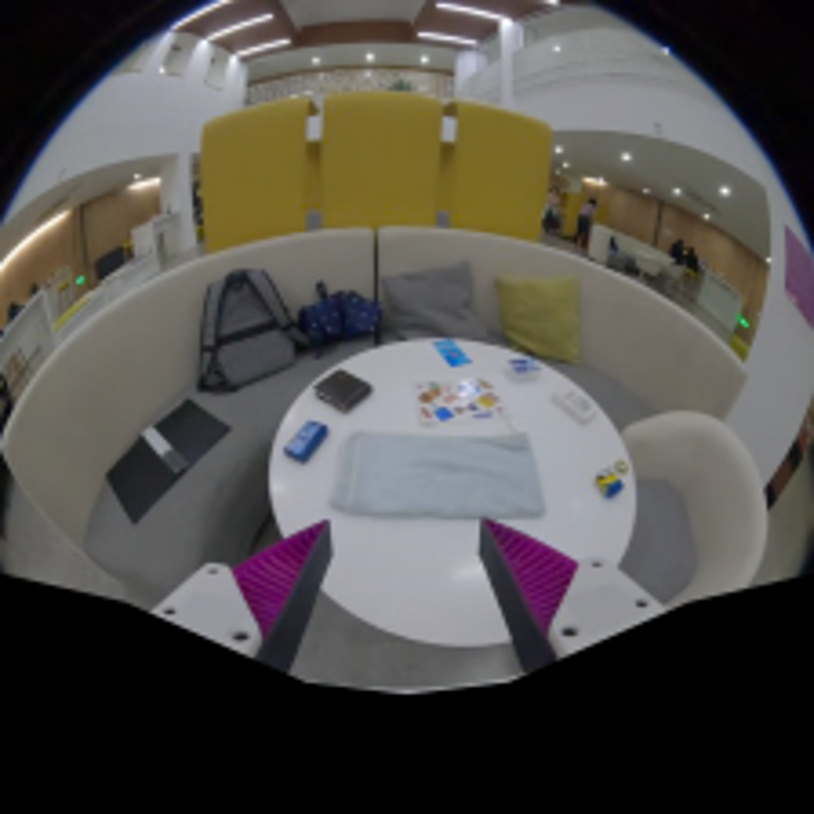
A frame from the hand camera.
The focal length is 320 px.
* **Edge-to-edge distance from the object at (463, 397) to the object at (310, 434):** 206mm
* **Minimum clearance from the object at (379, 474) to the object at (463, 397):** 58mm
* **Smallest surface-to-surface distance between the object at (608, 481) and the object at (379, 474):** 139mm
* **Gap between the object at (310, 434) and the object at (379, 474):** 42mm
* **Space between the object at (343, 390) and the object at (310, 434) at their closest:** 70mm
